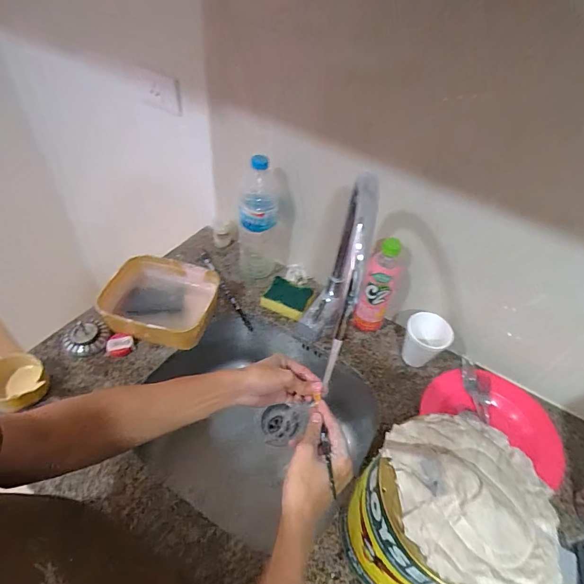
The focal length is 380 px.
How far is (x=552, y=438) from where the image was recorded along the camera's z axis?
58.9 cm

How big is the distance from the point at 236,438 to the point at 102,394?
15.65 inches

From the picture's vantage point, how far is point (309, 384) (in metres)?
0.549

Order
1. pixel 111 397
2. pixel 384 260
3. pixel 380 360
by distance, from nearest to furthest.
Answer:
pixel 111 397, pixel 384 260, pixel 380 360

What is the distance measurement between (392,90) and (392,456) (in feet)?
2.555

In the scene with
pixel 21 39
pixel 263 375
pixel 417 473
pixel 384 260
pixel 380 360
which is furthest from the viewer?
pixel 21 39

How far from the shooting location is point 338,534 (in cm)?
51.7

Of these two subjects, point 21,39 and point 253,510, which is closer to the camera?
point 253,510

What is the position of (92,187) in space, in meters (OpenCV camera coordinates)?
(-0.589, -0.309, 1.111)

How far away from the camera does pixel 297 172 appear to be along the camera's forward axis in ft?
2.287

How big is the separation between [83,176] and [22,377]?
0.694m

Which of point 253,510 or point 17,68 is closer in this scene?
point 253,510

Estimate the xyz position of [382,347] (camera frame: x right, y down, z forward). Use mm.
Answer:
(176, 108, 737)

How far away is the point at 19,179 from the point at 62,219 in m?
0.152

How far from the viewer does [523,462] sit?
15.75 inches

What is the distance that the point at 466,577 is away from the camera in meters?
0.328

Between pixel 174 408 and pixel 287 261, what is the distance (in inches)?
17.20

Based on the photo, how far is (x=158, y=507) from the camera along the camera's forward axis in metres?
0.517

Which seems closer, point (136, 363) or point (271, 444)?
point (136, 363)

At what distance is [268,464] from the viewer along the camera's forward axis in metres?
0.758

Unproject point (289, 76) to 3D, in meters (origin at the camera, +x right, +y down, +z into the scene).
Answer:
(-0.004, -0.449, 0.788)

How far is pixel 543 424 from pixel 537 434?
0.084 feet

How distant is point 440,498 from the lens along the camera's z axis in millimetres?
357
